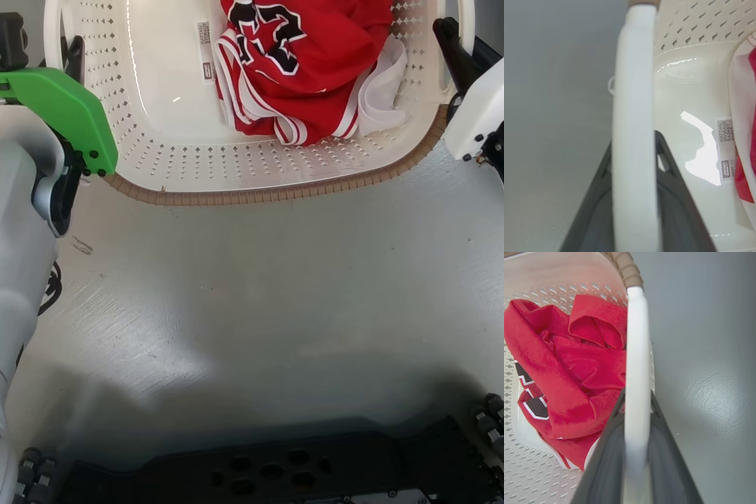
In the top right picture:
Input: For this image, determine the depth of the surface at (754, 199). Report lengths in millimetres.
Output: 204 mm
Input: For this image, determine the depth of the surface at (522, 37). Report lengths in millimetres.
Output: 232 mm
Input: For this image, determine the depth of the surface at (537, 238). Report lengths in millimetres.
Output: 227 mm
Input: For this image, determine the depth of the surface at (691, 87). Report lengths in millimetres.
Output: 227 mm
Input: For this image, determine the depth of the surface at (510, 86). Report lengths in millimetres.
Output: 230 mm
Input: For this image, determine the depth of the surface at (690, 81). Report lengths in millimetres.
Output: 227 mm
